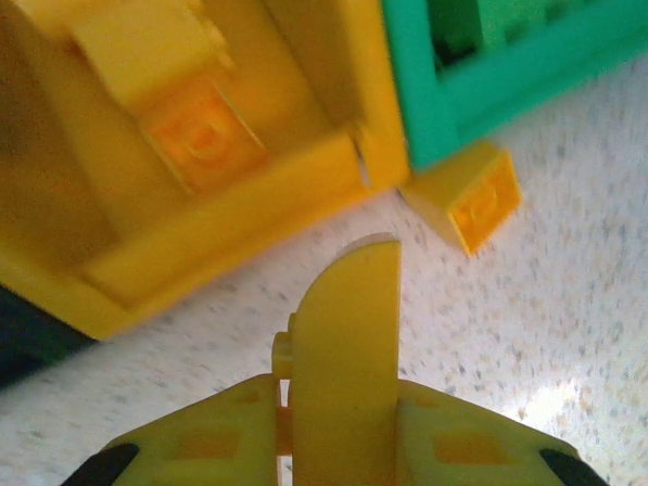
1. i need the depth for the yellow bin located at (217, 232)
13.4 centimetres
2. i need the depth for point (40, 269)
11.6 centimetres
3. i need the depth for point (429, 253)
17.4 centimetres
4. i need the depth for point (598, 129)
17.7 centimetres
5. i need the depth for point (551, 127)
17.7 centimetres
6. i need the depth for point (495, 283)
17.3 centimetres
